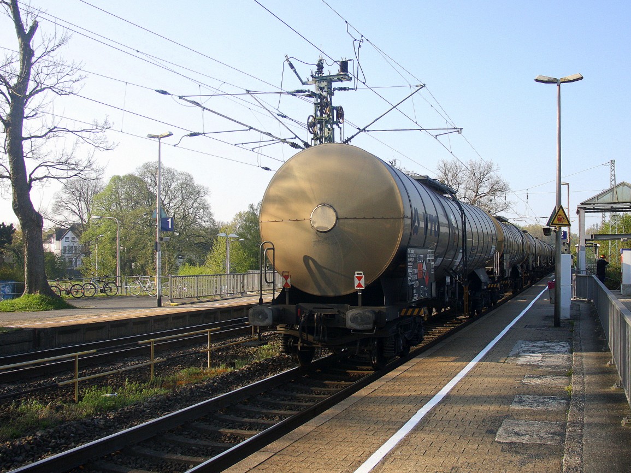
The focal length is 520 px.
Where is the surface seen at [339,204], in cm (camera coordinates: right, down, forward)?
(39, -53, 851)

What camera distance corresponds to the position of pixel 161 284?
84.6 feet

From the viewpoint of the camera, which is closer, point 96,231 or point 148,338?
point 148,338

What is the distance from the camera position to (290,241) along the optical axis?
29.2ft

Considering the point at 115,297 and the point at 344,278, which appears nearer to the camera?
the point at 344,278

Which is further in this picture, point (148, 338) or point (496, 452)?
point (148, 338)

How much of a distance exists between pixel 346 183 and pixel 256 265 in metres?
38.9

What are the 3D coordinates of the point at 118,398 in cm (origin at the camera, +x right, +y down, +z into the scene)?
(-292, 241, 772)

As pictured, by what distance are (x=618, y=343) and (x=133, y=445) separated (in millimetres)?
6592

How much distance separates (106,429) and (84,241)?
146ft

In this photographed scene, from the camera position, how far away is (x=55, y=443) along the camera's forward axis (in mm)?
5907

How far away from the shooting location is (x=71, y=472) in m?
5.11

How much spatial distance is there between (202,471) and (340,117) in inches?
678

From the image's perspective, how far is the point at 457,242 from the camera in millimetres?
12750

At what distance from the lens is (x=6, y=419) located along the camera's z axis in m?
6.91

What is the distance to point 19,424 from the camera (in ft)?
21.8

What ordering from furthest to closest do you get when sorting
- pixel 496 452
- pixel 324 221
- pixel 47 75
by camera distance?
pixel 47 75
pixel 324 221
pixel 496 452

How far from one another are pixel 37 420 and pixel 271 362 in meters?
4.33

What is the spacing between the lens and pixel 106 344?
1268cm

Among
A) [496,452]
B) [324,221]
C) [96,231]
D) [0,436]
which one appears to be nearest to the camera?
[496,452]

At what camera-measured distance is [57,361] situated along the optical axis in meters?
10.7

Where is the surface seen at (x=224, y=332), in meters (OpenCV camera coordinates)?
(-2.42, 2.56, 13.79)

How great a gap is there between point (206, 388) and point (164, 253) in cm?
3908
